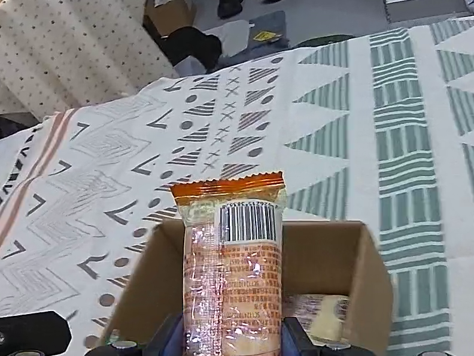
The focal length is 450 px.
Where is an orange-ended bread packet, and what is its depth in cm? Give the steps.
Pixel: (231, 219)
Opposite edges: (184, 292), (281, 292)
Apparent size = 281 - 184 = 97 px
Actual size ≈ 3.2 cm
Depth = focal length * actual size / apparent size = 450 * 3.2 / 97 = 14.8 cm
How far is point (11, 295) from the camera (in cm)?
51.7
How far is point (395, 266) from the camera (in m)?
0.328
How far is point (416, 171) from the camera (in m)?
0.376
